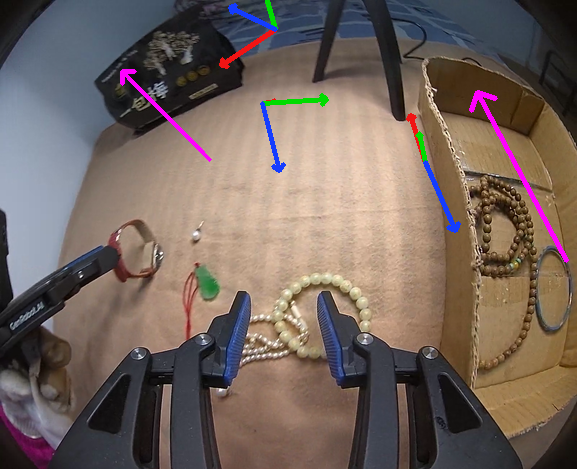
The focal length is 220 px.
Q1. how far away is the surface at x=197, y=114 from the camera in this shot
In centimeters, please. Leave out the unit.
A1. 27.2

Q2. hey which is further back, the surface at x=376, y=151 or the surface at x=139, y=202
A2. surface at x=139, y=202

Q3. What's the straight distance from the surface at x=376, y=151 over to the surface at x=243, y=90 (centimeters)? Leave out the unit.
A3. 21.3

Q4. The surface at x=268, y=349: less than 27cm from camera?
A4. Yes

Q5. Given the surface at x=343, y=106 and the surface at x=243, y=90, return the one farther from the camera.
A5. surface at x=243, y=90

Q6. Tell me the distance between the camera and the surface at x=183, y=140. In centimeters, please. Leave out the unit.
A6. 25.8

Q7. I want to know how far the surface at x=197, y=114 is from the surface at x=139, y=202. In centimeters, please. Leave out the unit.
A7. 15.3

